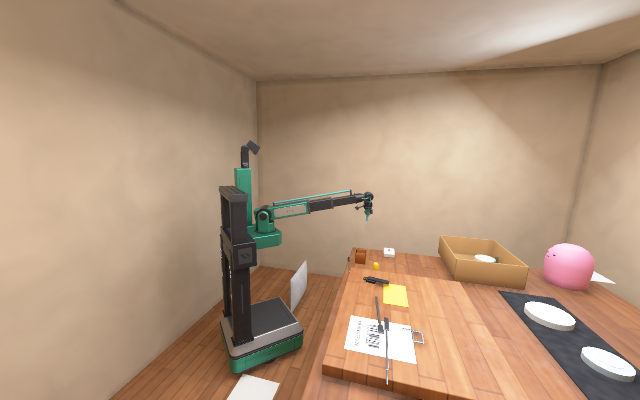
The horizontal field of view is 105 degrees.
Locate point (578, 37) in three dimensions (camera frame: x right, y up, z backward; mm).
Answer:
(1815, 1141, -1729)

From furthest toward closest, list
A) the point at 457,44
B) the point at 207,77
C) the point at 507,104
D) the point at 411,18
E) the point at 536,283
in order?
the point at 507,104 → the point at 207,77 → the point at 457,44 → the point at 536,283 → the point at 411,18

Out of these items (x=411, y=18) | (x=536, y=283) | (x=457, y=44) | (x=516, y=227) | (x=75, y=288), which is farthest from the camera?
(x=516, y=227)

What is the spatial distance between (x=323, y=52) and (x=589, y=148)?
2579mm

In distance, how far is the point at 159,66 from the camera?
1.733m

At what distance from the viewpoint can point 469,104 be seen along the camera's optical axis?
248.5 centimetres

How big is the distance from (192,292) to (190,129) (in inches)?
56.00

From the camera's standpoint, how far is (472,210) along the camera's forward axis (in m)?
2.647

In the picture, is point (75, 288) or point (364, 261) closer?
point (75, 288)

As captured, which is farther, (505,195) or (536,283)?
(505,195)

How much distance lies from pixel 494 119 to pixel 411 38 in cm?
130.8

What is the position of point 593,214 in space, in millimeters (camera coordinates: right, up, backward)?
(2416, -128, -2175)

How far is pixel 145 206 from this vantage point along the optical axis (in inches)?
67.05

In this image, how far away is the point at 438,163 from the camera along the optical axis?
2650 mm

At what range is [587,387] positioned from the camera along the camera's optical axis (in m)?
0.907

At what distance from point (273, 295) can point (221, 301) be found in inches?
21.23

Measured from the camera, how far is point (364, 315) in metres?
1.224

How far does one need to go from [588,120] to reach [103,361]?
13.923 ft

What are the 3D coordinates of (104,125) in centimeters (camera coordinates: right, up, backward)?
(-124.3, 43.0, -142.1)

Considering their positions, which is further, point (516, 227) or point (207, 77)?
point (516, 227)

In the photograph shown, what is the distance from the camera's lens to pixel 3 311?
1083 mm

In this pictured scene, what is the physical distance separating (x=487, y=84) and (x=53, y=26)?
3.187 m

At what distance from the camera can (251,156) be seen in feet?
9.900
